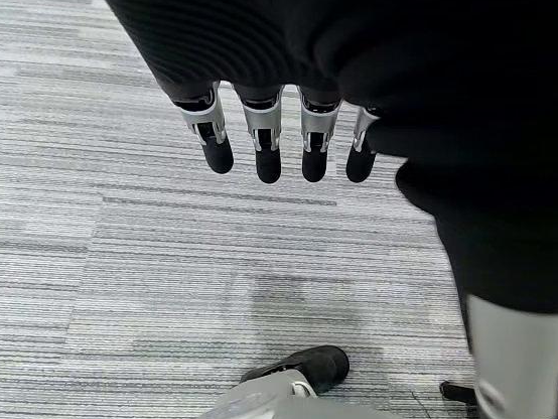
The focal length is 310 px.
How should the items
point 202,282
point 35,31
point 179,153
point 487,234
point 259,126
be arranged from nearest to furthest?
point 487,234 → point 259,126 → point 202,282 → point 179,153 → point 35,31

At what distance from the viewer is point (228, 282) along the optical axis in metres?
0.579

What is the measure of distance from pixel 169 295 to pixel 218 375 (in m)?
0.163

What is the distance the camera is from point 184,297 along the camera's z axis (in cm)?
56.1

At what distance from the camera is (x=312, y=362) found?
491 mm

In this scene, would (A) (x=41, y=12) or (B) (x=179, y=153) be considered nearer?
(B) (x=179, y=153)

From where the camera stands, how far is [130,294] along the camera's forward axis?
55.6 cm

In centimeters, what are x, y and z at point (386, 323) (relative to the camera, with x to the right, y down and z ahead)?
(20.2, 21.5, 57.1)

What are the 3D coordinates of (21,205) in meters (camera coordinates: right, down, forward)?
(-0.483, -0.005, 0.609)

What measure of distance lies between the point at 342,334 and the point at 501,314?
0.528 metres

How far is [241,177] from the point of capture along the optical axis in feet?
2.200

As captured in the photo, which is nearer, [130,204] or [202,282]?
[202,282]

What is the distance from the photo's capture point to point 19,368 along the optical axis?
0.497 m

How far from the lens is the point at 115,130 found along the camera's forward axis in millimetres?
692

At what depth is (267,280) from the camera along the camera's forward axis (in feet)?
1.927

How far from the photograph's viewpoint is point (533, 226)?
2.34 inches

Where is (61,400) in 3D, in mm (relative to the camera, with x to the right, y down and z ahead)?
(-344, 303, 482)

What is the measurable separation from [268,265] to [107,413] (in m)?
0.352

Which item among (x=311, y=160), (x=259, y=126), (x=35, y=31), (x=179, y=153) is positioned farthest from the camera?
(x=35, y=31)

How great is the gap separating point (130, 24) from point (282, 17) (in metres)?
0.038

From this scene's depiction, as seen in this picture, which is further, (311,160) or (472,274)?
(311,160)

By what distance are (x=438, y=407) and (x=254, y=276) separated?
39.8cm

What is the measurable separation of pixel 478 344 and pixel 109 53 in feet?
2.992
